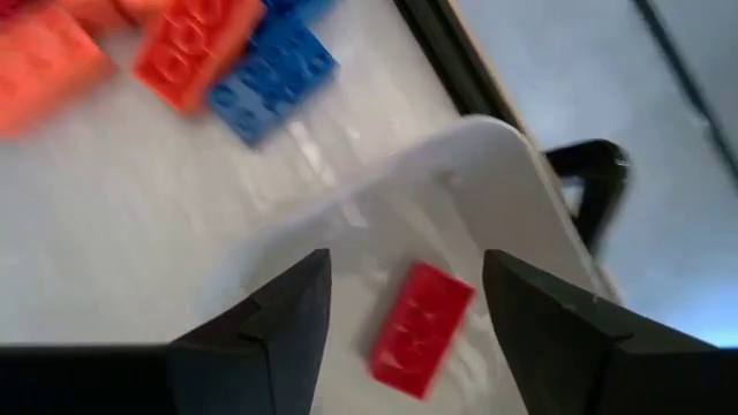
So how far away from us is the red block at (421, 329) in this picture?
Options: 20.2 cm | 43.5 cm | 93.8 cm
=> 20.2 cm
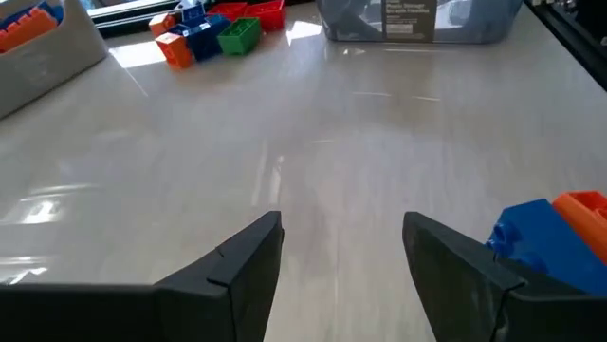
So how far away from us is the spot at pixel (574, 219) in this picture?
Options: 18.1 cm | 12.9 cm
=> 12.9 cm
